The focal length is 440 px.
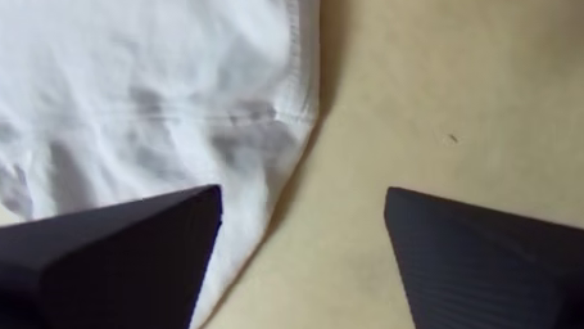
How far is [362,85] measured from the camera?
0.151 metres

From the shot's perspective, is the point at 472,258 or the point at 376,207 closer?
the point at 472,258

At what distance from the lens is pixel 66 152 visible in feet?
0.720

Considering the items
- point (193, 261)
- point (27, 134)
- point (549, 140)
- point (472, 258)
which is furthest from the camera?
point (27, 134)

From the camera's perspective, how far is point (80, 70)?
0.193m

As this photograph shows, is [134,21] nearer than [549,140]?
No

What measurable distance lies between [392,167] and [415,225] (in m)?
0.068

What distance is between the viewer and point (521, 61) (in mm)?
129

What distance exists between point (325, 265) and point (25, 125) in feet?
0.611

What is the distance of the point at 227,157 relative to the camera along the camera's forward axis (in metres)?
0.182

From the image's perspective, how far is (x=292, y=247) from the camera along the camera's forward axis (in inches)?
7.56

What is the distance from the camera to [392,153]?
0.158 metres

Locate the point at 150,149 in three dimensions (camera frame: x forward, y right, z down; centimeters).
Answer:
(19.6, -6.5, -0.5)

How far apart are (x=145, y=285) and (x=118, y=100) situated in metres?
0.141

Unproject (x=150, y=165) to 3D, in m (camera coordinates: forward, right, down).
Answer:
(0.200, -0.066, 0.002)

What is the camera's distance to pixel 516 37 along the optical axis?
0.416 ft

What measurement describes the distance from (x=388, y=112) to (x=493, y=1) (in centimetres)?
5.3

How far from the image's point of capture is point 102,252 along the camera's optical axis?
5.7 cm

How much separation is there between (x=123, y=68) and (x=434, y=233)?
15.3cm

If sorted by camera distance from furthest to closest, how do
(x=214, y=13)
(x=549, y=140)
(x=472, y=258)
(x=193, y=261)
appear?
(x=214, y=13), (x=549, y=140), (x=193, y=261), (x=472, y=258)

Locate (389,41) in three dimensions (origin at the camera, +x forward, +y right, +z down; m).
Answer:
(0.142, 0.033, -0.041)

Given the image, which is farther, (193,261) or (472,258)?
(193,261)

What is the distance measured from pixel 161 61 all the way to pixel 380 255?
121mm
